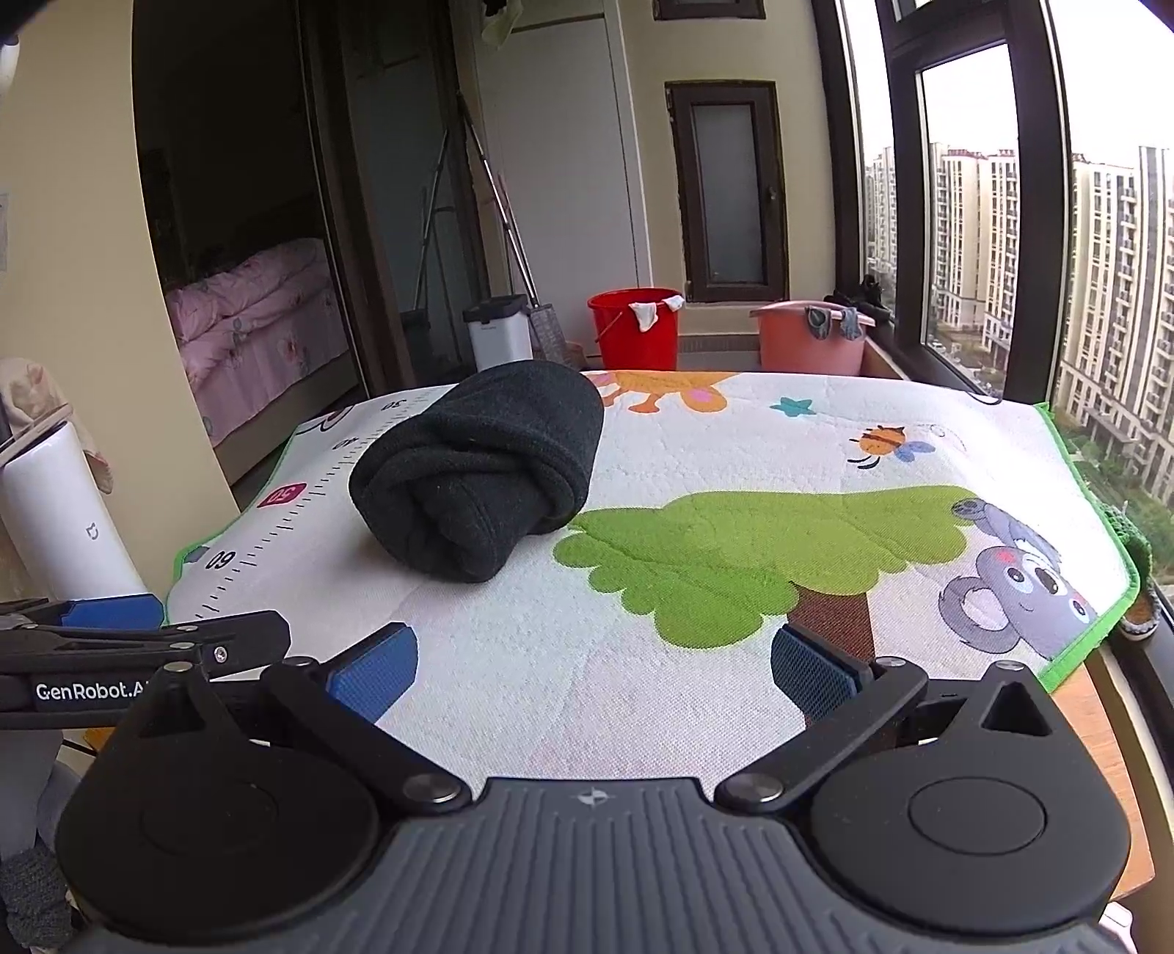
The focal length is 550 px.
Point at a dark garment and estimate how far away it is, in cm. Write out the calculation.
Position in the image: (495, 465)
Edges: (440, 399), (535, 533)
Apparent size = sqrt((535 - 440)**2 + (533 - 399)**2) = 164 px
Real size ~ 9.7 cm
Depth = focal length * real size / apparent size = 550 * 9.7 / 164 = 32.5 cm
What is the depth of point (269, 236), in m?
1.891
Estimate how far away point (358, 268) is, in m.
1.366
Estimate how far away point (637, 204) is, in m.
1.981
